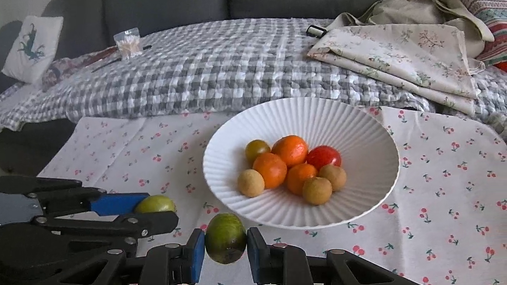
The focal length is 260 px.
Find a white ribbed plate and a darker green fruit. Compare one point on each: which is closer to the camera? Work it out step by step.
White ribbed plate: pixel (359, 124), depth: about 29.1 cm
Darker green fruit: pixel (225, 243), depth: about 12.6 cm
Comparison: 12.6 < 29.1
Closer: darker green fruit
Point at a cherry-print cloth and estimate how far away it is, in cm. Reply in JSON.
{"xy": [437, 209], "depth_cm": 21.1}
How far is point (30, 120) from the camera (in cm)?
64.1
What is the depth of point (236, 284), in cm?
21.7
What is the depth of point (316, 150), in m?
0.272
